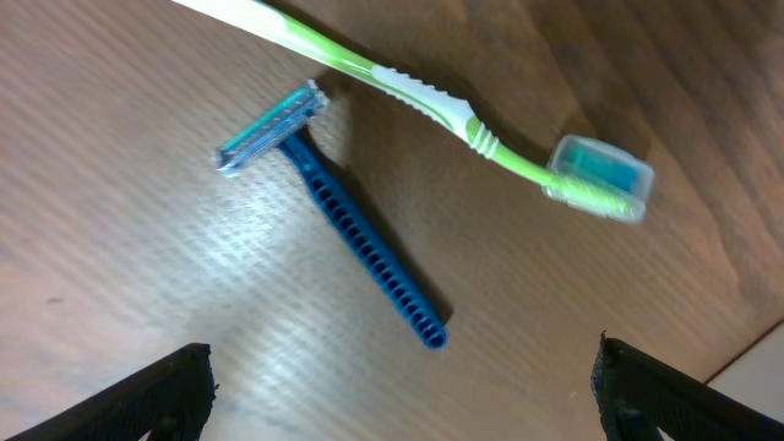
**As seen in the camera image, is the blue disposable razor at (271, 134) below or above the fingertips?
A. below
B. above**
B. above

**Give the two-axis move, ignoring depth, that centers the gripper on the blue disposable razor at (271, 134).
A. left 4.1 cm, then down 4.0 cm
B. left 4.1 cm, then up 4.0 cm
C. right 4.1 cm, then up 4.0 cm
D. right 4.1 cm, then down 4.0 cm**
B. left 4.1 cm, then up 4.0 cm

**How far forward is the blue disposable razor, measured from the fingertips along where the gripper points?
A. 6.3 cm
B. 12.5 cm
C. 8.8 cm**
A. 6.3 cm

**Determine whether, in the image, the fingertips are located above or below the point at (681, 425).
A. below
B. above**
B. above

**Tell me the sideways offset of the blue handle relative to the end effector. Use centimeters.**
left 0.8 cm

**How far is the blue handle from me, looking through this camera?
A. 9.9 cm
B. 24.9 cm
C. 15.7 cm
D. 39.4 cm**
C. 15.7 cm

